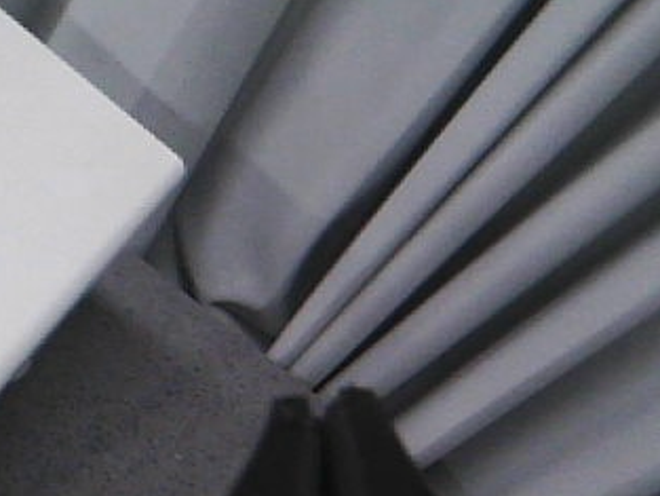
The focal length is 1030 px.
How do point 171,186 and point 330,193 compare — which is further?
point 330,193

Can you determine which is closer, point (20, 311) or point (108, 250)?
point (20, 311)

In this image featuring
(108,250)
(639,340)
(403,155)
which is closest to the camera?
(108,250)

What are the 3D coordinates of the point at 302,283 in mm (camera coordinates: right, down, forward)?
(-19, 25, 734)

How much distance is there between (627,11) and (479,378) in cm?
27.2

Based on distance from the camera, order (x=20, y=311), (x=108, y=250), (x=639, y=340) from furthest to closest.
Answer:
(x=639, y=340), (x=108, y=250), (x=20, y=311)

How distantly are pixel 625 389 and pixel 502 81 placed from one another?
24.8 cm

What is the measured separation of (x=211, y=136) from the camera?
66.2 cm

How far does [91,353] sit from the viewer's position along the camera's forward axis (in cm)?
64.1

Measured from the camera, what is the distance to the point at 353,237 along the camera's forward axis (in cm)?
69.9

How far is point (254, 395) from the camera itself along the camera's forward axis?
0.70 meters

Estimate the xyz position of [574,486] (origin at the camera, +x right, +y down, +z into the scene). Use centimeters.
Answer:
(17.3, 16.8, 74.3)

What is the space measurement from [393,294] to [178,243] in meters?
0.17

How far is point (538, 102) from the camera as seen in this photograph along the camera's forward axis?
0.60m

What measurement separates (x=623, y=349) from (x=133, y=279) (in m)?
0.34

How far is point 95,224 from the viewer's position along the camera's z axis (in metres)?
0.42

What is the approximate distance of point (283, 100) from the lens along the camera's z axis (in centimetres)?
66.2

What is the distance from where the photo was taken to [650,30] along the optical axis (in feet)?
1.83

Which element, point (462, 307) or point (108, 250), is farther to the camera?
point (462, 307)

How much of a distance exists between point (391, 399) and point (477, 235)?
158 mm

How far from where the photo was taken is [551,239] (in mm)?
645

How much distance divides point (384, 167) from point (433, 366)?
17.6cm

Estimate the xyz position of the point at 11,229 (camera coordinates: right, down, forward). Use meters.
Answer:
(-0.121, -0.007, 0.394)
